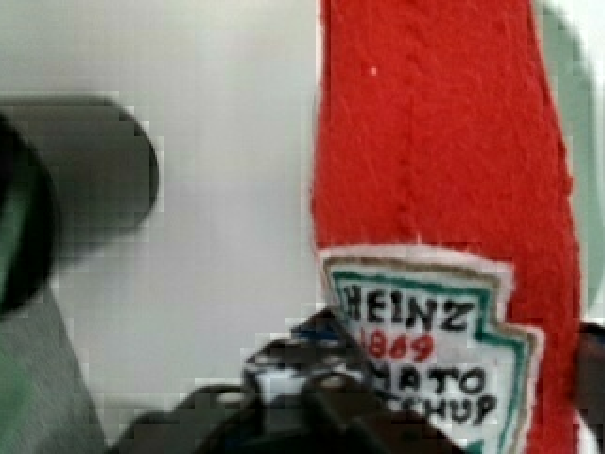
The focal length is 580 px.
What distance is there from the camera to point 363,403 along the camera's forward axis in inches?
4.06

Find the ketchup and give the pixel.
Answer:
[443, 190]

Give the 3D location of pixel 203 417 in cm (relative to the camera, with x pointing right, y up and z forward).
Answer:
(-1.7, -3.2, 10.1)

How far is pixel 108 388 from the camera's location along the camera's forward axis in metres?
0.414

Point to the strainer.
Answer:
(575, 142)

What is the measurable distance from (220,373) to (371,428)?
0.344 m

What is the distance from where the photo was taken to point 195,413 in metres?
0.103

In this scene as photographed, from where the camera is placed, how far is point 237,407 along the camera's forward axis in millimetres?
102

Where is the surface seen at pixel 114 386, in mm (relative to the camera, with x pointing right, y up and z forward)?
(-130, -111, 414)

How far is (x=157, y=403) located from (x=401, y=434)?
1.180 ft

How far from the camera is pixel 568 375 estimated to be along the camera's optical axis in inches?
5.03

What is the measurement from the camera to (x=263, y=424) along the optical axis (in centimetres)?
10.6

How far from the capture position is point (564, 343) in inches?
5.00

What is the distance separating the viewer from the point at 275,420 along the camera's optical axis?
4.24 inches
